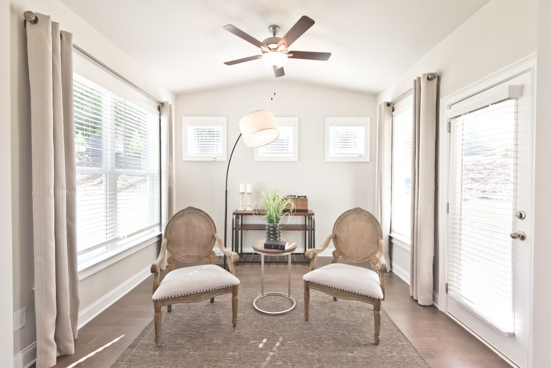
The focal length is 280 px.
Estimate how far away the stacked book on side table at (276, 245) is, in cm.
273.4
